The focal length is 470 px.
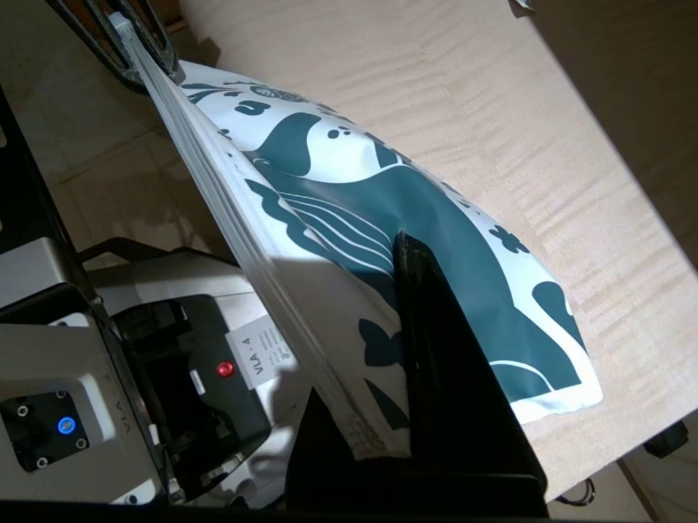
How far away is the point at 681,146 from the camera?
12.61 inches

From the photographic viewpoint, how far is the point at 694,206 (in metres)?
0.313

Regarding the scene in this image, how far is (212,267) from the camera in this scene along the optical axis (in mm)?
804

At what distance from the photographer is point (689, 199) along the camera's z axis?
31.3cm

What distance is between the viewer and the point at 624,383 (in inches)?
11.40

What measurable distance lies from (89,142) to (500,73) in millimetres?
1086

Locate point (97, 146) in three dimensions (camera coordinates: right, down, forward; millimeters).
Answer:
(-600, -275, 1116)

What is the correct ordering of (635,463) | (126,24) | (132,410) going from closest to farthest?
(126,24) < (132,410) < (635,463)

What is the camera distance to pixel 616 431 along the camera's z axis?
0.933 feet

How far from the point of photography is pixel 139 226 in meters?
1.082

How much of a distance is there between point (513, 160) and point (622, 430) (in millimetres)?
182

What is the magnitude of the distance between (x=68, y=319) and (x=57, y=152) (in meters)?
0.831

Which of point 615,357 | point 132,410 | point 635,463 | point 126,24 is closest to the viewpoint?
point 126,24

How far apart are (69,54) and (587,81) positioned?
1.256m

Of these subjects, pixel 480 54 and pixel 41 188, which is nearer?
pixel 480 54

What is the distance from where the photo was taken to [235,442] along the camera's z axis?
0.772 meters

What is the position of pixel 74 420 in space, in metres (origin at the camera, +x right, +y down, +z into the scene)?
(-0.271, 0.157, 0.463)

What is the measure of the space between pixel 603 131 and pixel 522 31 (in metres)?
0.091

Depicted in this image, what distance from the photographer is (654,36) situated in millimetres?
335

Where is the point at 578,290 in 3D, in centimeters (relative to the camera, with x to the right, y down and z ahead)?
(14.6, 1.8, 29.9)

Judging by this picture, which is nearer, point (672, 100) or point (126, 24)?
point (126, 24)

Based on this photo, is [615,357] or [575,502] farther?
[575,502]

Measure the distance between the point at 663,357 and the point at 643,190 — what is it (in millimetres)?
110
